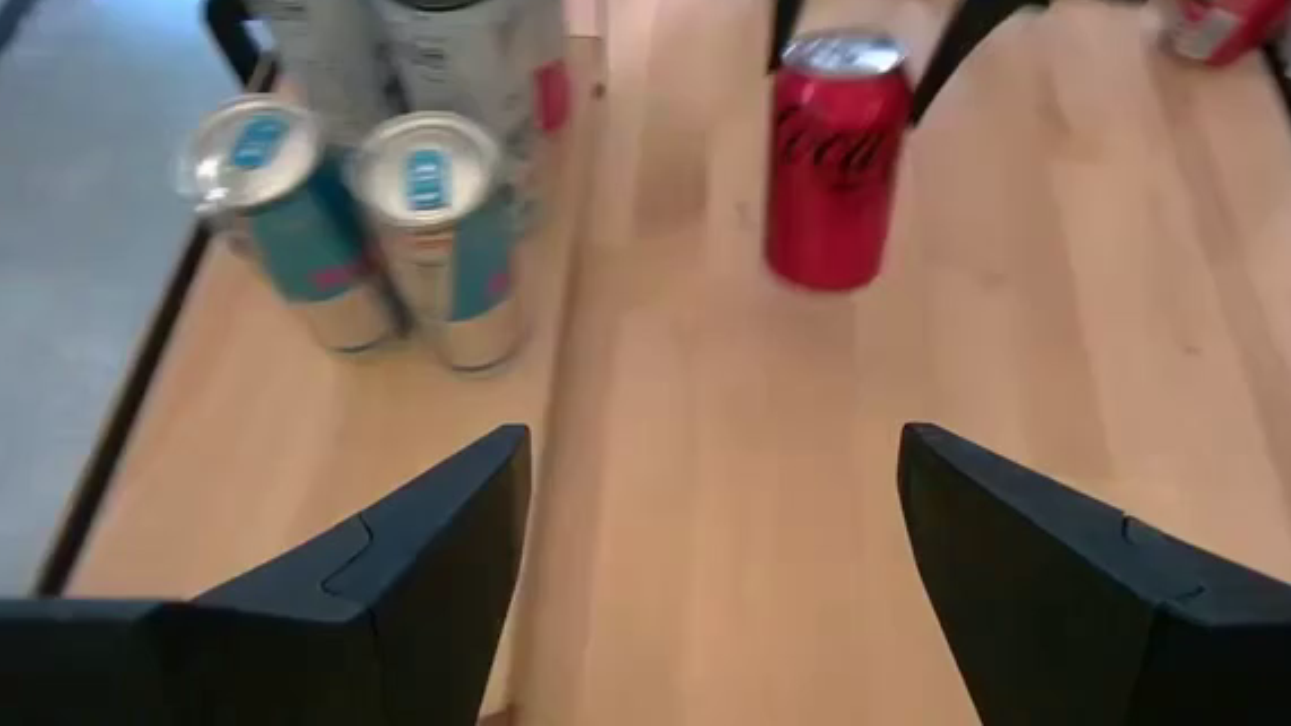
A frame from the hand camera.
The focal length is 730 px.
check: width of the lid @ (423, 168) < 20 mm?
no

For this image, determine the depth of the lid @ (423, 168). Tell me briefly.
Roughly 264 mm.

